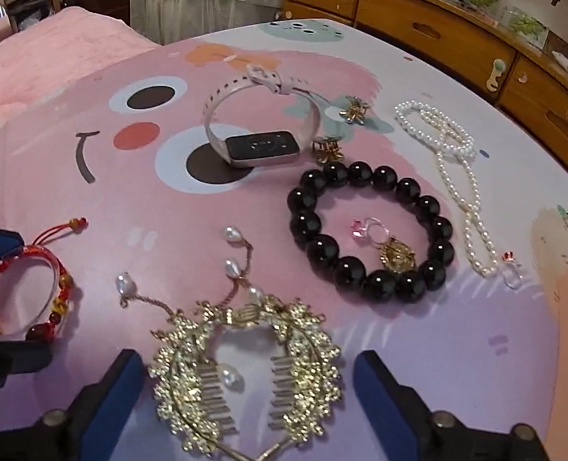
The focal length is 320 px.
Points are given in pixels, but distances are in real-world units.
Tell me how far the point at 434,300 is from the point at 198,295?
0.11 m

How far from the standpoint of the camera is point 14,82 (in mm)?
573

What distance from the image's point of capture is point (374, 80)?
0.28 m

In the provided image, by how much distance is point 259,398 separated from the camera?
0.354ft

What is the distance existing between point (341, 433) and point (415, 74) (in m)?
0.37

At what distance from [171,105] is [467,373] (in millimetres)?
260

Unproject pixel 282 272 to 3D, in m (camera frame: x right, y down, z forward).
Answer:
(-0.001, 0.019, 0.143)

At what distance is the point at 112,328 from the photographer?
0.12 metres

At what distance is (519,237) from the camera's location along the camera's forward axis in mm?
179

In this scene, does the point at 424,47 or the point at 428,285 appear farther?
the point at 424,47

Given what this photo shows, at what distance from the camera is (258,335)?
4.86 inches

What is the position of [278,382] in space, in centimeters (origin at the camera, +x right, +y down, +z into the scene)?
(-0.1, 5.8, 11.2)

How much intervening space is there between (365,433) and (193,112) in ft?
0.74

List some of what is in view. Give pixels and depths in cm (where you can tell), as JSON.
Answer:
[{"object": "long white pearl necklace", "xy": [454, 169]}, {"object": "dark screen", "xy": [262, 146], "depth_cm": 18.4}]

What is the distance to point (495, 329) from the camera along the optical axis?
13.5 cm

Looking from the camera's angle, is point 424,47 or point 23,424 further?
point 424,47

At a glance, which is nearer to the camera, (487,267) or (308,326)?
(308,326)

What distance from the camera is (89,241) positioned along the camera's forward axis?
0.468 feet
